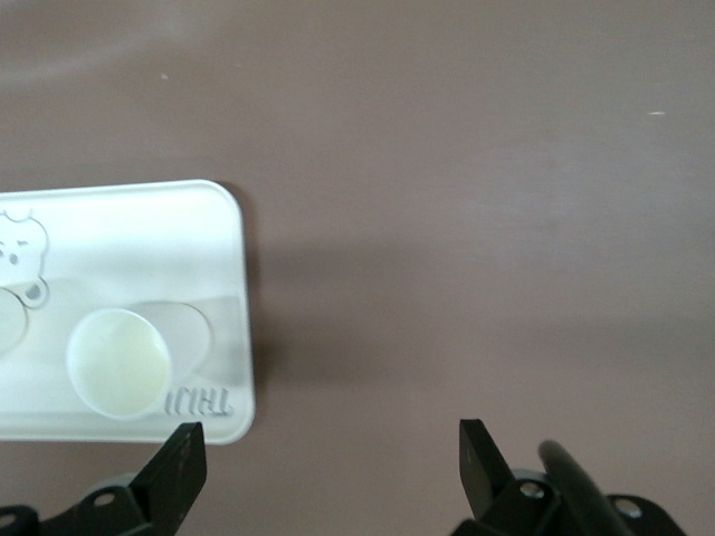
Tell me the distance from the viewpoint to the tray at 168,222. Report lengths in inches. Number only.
14.2
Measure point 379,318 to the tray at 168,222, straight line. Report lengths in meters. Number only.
0.193
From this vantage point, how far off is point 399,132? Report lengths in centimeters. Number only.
33.6
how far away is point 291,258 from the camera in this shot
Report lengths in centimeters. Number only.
35.5
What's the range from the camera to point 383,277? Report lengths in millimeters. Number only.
347
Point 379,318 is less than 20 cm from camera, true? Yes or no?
no
